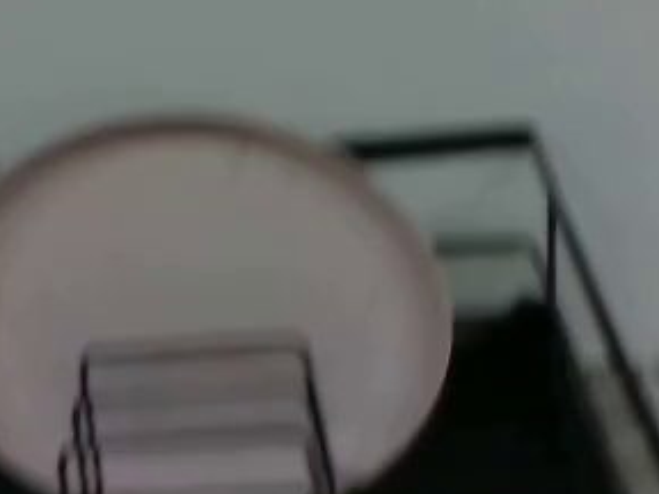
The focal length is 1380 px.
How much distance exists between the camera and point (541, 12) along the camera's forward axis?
0.584 m

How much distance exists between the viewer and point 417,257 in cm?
56.4

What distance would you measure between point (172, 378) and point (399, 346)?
9.6cm

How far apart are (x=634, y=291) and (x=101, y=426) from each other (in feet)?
0.854

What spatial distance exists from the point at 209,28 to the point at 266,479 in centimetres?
18.9

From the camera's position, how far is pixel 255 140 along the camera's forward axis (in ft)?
1.808

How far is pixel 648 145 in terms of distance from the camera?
0.625m

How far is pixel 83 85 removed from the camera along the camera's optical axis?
586 millimetres

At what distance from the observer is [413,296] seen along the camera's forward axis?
57.3cm

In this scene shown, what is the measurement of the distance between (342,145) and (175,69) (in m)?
0.083

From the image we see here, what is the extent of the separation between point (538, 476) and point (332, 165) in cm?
16.1

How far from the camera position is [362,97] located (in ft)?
1.974

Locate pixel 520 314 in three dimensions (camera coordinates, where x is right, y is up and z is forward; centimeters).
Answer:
(9.2, -3.3, 68.7)

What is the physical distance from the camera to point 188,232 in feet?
1.881

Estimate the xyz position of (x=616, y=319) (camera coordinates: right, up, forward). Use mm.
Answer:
(136, -34, 678)

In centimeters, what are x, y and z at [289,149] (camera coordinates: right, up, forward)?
(-1.6, 3.9, 55.2)

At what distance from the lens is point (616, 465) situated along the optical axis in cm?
60.3

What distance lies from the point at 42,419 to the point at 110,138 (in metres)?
0.122
